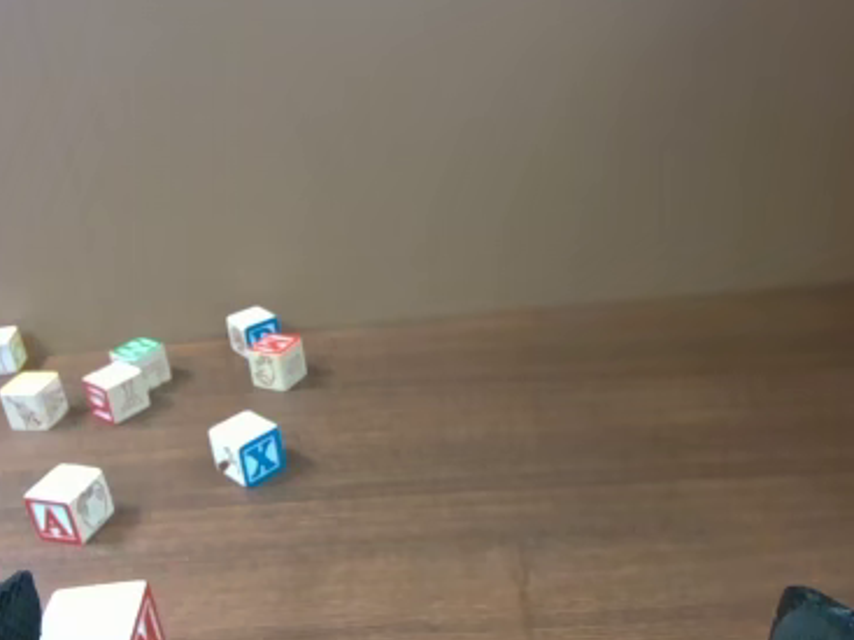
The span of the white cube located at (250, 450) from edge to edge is 4.3 cm.
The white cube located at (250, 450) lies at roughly 43.8 cm from the camera.
